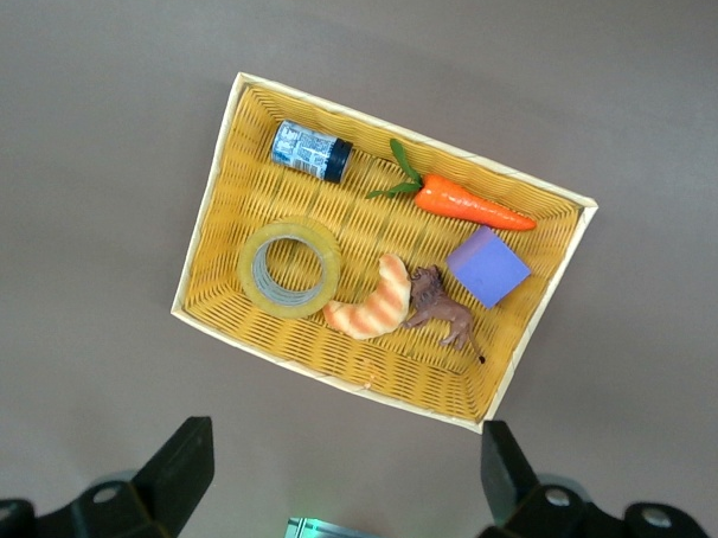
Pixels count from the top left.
How far apart are the jaw tips and the yellow wicker tray at pixel 401,369 in millimeters?
405 mm
By how much, and which way, is the purple block at pixel 488,268 off to the side of the gripper in millimeters?
Right by 126 mm
Is the closest approach of the TCP's axis to the croissant at pixel 367,320 within 31 mm?
No
how far ahead along the gripper direction is the orange toy carrot at pixel 443,197
(in millimeters)
346 mm
Along the direction of approach, how far does the croissant at pixel 367,320 lie ahead of the tips in millimeters?
368 mm
To center the gripper on the tape at pixel 280,302, go left or right?
Left
How far sideways must you move the gripper to be aligned with the blue-white label at pixel 301,148 in millimeters?
Left by 70 mm
Compute the distance along the gripper's forward axis from the finger tips to the blue-white label at pixel 301,148. (in millimeters)
331 mm
